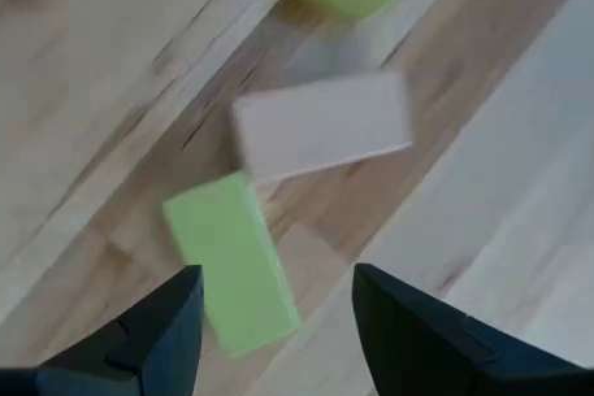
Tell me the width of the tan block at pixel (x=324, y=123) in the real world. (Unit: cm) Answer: Somewhere near 3 centimeters.
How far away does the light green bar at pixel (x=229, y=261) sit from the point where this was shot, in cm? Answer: About 16 centimeters from the camera.
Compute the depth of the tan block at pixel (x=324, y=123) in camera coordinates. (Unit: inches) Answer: It's roughly 6 inches from the lens.
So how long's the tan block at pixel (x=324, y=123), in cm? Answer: Approximately 7 centimeters.
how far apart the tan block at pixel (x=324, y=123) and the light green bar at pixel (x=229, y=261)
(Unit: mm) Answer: approx 61 millimeters
